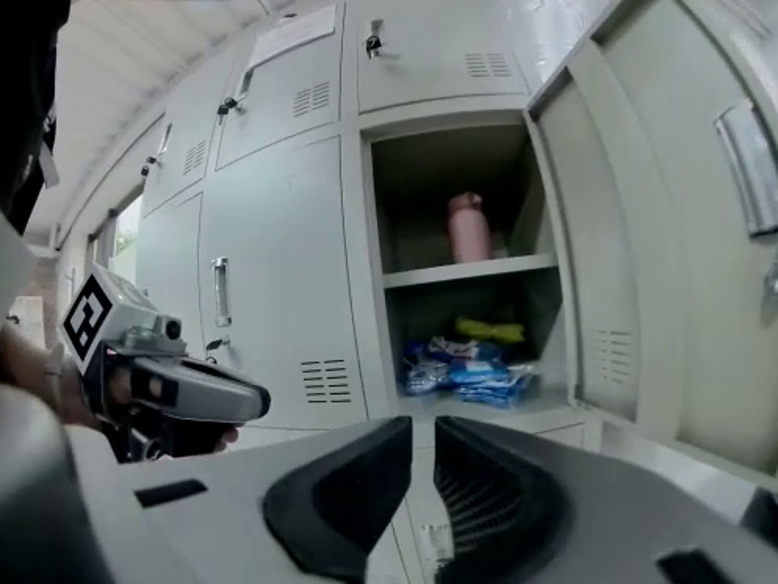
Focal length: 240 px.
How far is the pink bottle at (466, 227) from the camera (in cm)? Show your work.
True span: about 7.3 cm
Opposite edges: (447, 230), (488, 224)
Span in pixels = sqrt((488 - 447)^2 + (230 - 224)^2) = 41 px
Depth = focal length * true span / span in pixels = 240 * 7.3 / 41 = 42.7 cm
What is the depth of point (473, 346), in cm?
46.2
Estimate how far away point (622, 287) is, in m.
0.203
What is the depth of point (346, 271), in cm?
29.8
